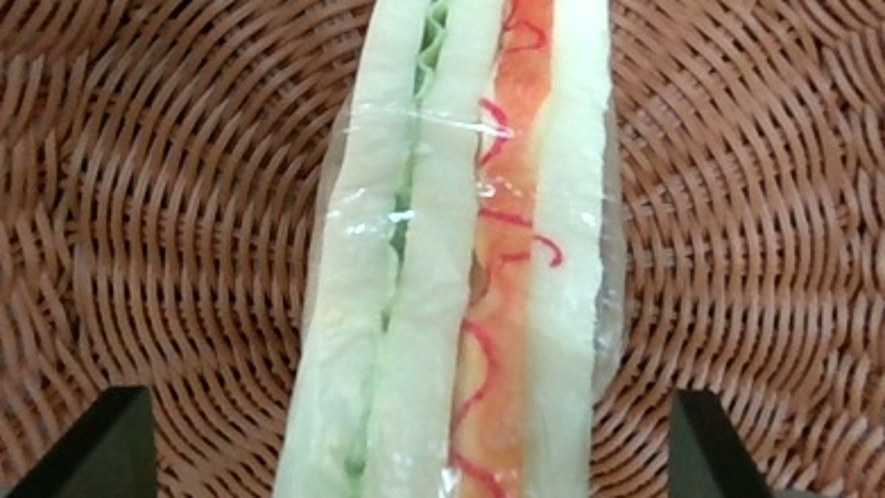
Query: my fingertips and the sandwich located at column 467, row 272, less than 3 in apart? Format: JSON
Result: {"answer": true}
